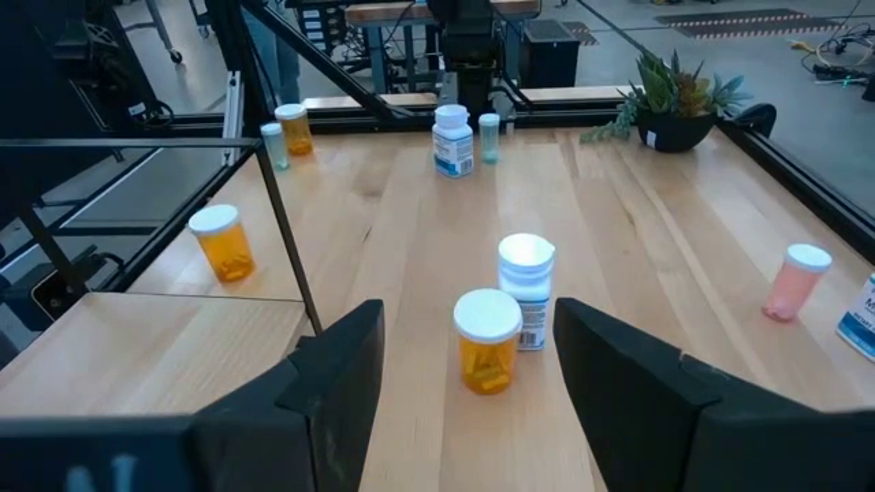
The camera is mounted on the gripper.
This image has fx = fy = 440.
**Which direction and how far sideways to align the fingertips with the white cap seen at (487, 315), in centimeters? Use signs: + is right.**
2.2

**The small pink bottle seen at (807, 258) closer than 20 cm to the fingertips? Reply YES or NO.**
NO

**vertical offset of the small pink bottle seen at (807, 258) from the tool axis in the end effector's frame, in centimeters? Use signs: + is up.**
-6.7

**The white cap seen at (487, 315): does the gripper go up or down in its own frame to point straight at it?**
down

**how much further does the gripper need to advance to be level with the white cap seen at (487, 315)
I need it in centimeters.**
16.3

